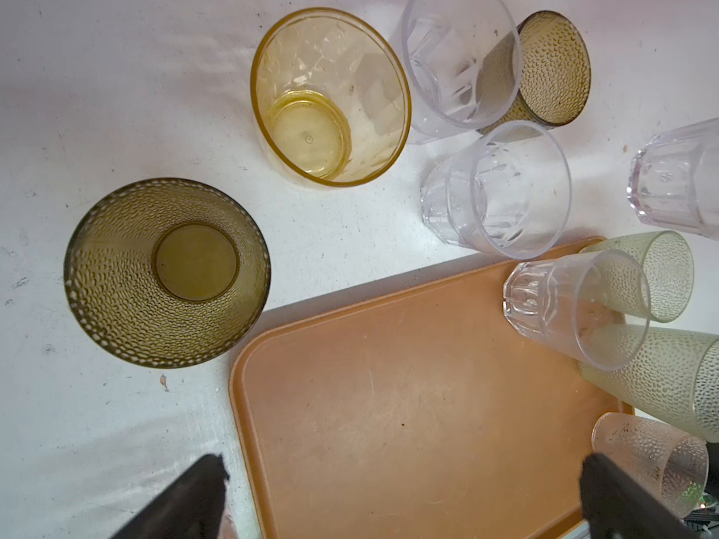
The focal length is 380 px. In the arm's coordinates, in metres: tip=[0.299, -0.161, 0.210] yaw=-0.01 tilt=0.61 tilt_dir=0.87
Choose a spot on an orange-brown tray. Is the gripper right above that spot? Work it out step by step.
Orange-brown tray: at (416, 423)
Spot straight below the gripper: (287, 336)
Offset right in the picture ≈ 0.103 m
Offset up in the picture ≈ -0.077 m
Picture right, in the arm's axes = (cos(yaw), sin(yaw)) = (cos(-0.01), sin(-0.01)) = (1.000, -0.010)
Picture up, in the arm's axes = (-sin(yaw), cos(yaw)) = (0.010, 1.000)
Move = offset right * picture right + offset up * picture up = 0.103 * (1.000, -0.010) + (-0.077) * (0.010, 1.000) = (0.102, -0.078) m
New position = tip + move = (0.299, -0.161) + (0.102, -0.078) = (0.401, -0.239) m
Distance to move = sqrt(0.102^2 + (-0.078)^2) = 0.128 m
Lined up (within 0.02 m)? 0.128 >= 0.02, so no
